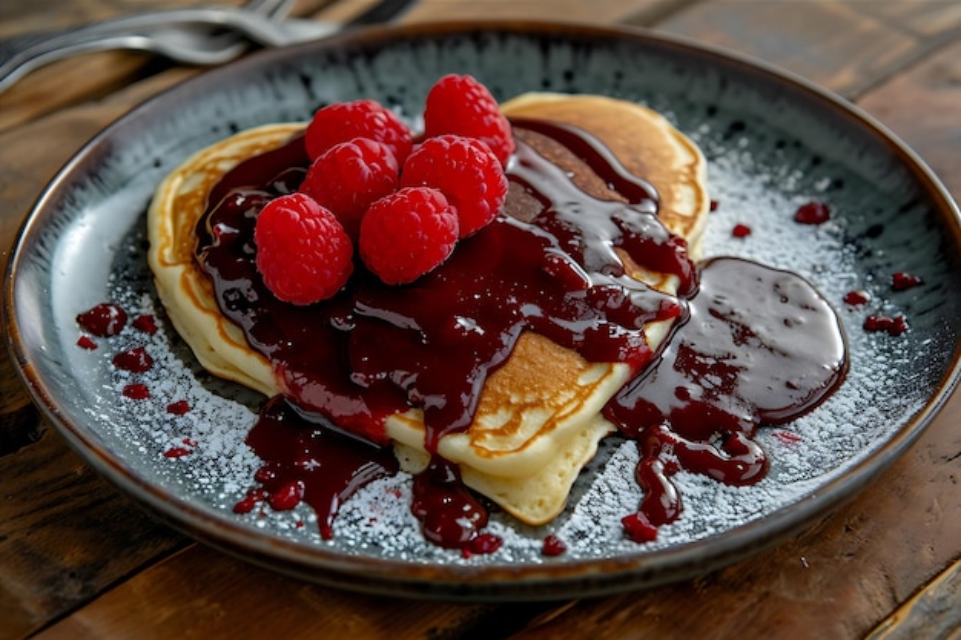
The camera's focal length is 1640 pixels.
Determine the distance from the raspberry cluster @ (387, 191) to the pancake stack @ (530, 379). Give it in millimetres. 53 mm.
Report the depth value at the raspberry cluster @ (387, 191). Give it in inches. 13.8 in.
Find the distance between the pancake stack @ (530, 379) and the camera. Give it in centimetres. 33.3 cm.
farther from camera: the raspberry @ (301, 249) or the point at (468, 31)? The point at (468, 31).
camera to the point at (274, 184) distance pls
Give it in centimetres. 36.9 cm.
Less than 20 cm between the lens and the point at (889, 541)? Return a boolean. False
